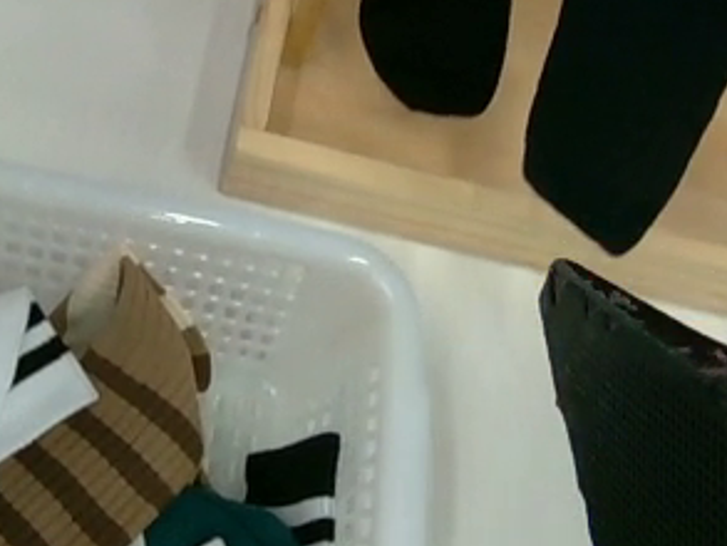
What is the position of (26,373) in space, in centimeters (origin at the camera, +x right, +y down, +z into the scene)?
(-14.3, 4.3, 40.3)

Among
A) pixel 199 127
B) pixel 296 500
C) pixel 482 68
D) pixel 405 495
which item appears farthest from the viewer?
pixel 199 127

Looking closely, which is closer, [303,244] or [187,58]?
[303,244]

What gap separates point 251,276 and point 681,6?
207 mm

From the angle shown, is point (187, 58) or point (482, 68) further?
point (187, 58)

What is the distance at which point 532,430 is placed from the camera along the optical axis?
531 mm

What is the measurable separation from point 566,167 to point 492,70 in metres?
0.102

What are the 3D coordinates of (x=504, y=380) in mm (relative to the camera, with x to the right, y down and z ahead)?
(73, 56, 538)

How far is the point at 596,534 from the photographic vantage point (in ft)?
0.442

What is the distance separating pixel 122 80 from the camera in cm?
54.2

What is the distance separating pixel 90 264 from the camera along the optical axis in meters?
0.424

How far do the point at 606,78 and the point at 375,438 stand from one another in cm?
16.7

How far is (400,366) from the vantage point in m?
0.410

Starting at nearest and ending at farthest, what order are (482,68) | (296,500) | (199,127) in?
(296,500) < (482,68) < (199,127)

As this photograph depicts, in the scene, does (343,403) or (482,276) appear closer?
(343,403)

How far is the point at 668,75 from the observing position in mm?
352

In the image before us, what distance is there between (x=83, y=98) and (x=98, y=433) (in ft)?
0.677

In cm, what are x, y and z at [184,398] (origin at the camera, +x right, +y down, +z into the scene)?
(-7.9, 5.4, 42.6)

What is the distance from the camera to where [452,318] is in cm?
54.3

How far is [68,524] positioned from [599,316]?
1.066ft

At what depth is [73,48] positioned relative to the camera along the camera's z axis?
541mm

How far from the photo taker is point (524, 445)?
527mm

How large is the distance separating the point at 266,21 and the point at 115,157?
4.45 inches
